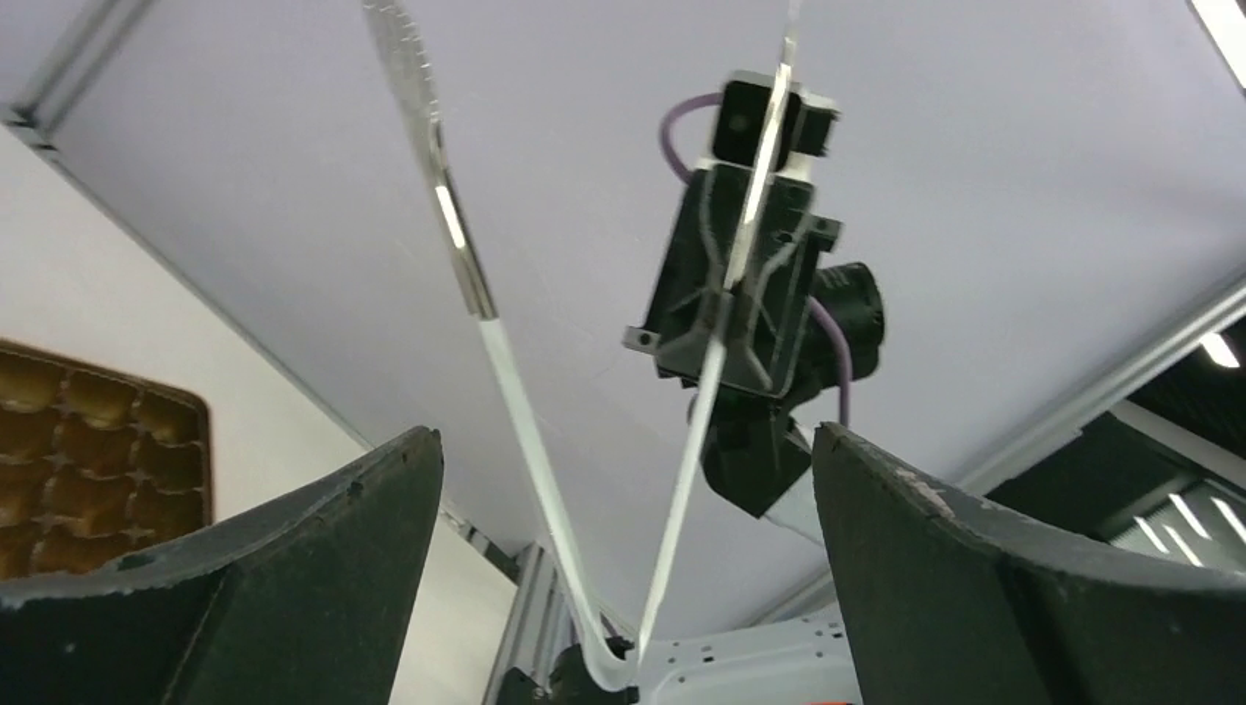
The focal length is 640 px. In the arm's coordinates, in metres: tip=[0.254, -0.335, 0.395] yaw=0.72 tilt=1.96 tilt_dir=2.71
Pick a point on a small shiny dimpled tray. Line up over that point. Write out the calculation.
Small shiny dimpled tray: pixel (106, 463)
Spot straight below the gripper: below the image
Gap right in the image ≈ -0.147 m
Gap up in the image ≈ 0.228 m
Image right, in the arm's axes = (cos(yaw), sin(yaw)) = (cos(0.72), sin(0.72)) = (0.752, 0.659)
Image up, in the arm's axes = (-sin(yaw), cos(yaw)) = (-0.659, 0.752)
Move = gap right · image right + gap up · image up = -0.147 · (0.752, 0.659) + 0.228 · (-0.659, 0.752) = (-0.261, 0.075) m
Goal = tip + move = (0.254, -0.335) + (-0.261, 0.075) = (-0.007, -0.260) m
Length of the move = √((-0.261)² + 0.075²) = 0.272 m
Lined up to begin with (within 0.02 m)? 0.272 ≥ 0.02, so no
